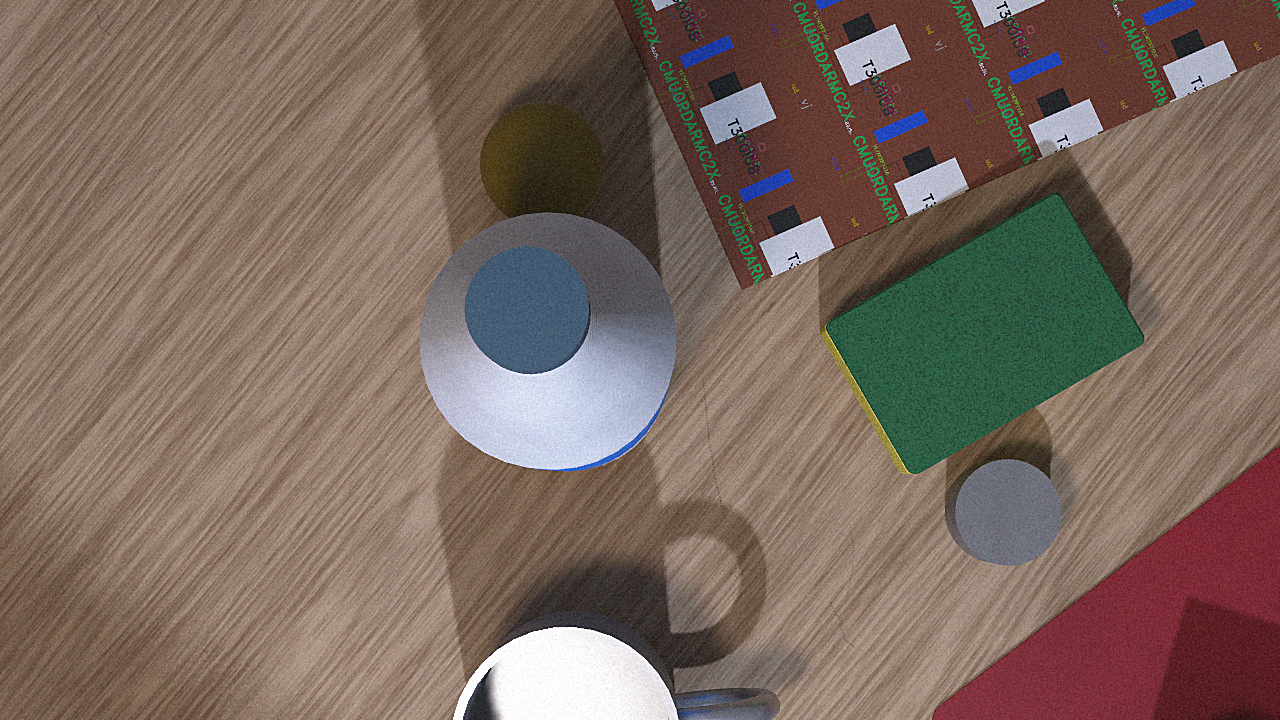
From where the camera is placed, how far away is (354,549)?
31.61 inches

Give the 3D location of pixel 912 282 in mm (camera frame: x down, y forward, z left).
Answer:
(-29, 775, -100)

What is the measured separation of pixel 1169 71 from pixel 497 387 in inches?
13.77

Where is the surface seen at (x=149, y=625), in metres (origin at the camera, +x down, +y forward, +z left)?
(0.101, 0.801, 0.187)

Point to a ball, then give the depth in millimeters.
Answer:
(542, 161), 764 millimeters

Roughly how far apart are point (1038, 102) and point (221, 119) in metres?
0.314

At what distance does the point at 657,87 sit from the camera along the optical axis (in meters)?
0.802

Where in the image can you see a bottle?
[549, 342]

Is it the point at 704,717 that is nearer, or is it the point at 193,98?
the point at 704,717

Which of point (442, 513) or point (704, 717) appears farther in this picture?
point (442, 513)

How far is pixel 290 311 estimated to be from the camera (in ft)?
2.651

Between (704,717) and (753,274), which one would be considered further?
(753,274)

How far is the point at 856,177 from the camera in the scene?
800mm

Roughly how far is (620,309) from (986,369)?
0.755 ft

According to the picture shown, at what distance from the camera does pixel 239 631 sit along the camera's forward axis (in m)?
0.801

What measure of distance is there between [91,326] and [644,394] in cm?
29.2

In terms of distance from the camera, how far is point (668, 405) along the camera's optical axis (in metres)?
0.806

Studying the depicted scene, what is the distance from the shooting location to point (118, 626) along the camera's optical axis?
80.1cm

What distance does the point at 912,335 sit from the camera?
774 millimetres
